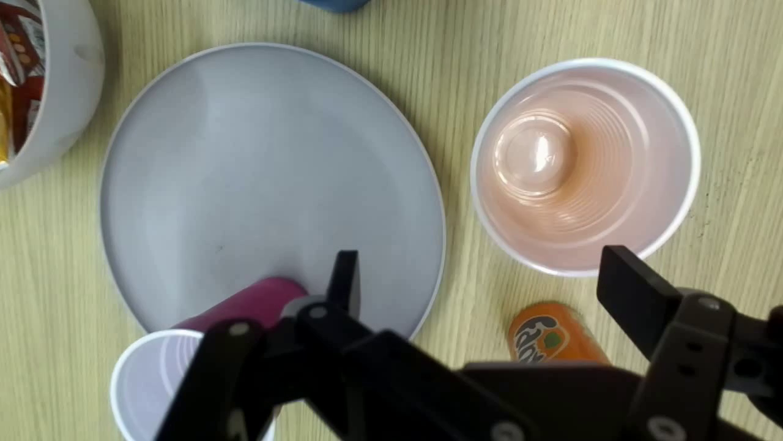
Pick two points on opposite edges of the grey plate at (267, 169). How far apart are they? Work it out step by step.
True span ≈ 25.6 cm
Opposite edges: (101, 184), (439, 192)
Span in the image = √((439 - 101)² + (192 - 184)²) = 338 px
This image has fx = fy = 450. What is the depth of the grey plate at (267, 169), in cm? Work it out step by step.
Distance = focal length × true span / span in the image = 450 × 25.6 / 338 = 34.1 cm
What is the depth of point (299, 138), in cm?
32.1
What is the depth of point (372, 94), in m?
0.31
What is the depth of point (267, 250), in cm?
34.1
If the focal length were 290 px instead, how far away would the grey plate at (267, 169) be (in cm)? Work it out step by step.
Distance = focal length × true span / span in the image = 290 × 25.6 / 338 = 22.0 cm
